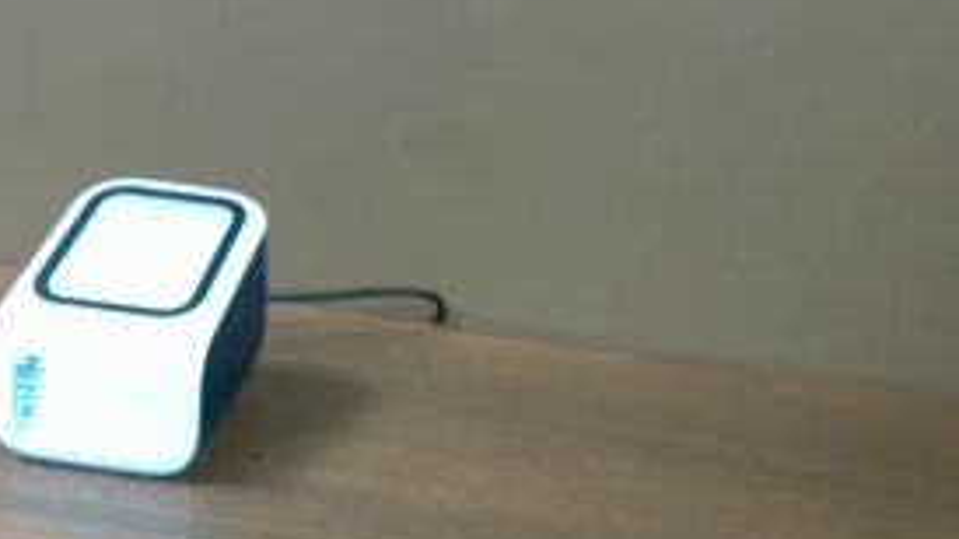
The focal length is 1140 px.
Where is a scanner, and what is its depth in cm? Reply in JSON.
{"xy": [131, 330], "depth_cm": 45.1}
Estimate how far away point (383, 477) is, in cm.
48.7
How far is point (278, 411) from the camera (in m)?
0.526
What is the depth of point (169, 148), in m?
0.602
